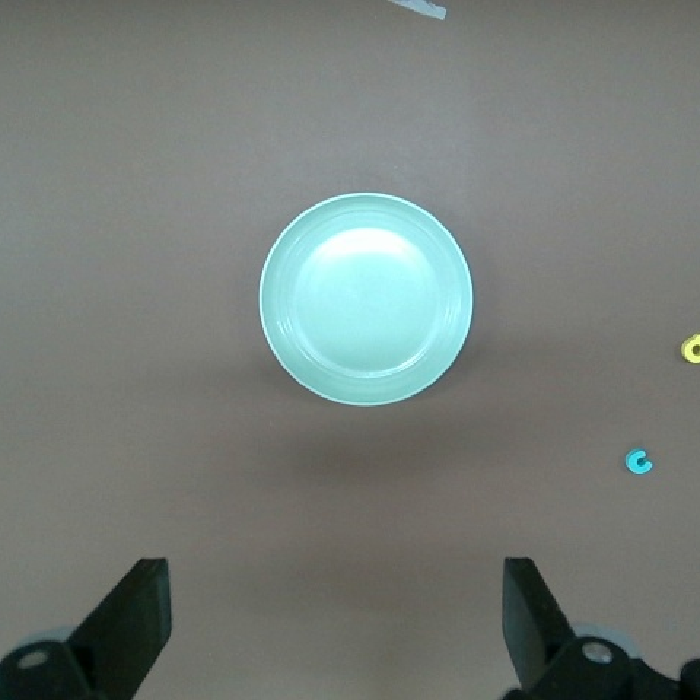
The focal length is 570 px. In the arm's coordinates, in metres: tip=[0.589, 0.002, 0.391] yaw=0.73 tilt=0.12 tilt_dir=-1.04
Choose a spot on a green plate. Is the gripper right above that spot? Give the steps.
Green plate: at (368, 301)
Going straight down, the gripper lands at: (372, 336)
Gap right in the picture ~ -0.003 m
Gap up in the picture ~ 0.034 m
Picture right, in the arm's axes = (cos(yaw), sin(yaw)) = (cos(0.73), sin(0.73)) = (0.745, 0.667)
Picture up, in the arm's axes = (-sin(yaw), cos(yaw)) = (-0.667, 0.745)
Move = gap right * picture right + gap up * picture up = -0.003 * (0.745, 0.667) + 0.034 * (-0.667, 0.745) = (-0.025, 0.023) m
New position = tip + move = (0.589, 0.002) + (-0.025, 0.023) = (0.564, 0.025) m
Length of the move = sqrt((-0.025)**2 + 0.023**2) = 0.034 m
Lined up (within 0.02 m)? 0.034 >= 0.02, so no
